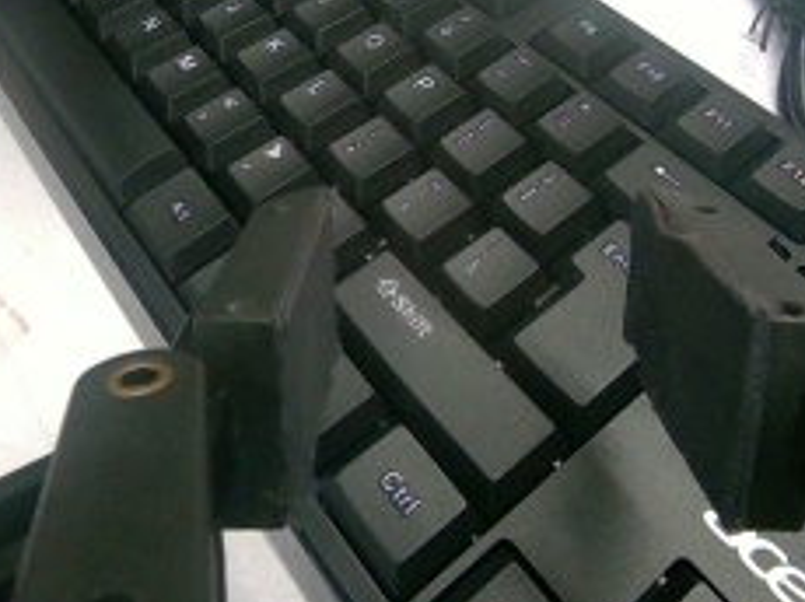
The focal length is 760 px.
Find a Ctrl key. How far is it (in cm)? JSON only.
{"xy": [404, 516], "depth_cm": 11.7}
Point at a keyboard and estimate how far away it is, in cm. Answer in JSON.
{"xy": [260, 29], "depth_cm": 18.6}
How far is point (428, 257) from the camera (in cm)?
14.6
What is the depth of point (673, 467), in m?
0.122
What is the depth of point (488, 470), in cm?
12.0
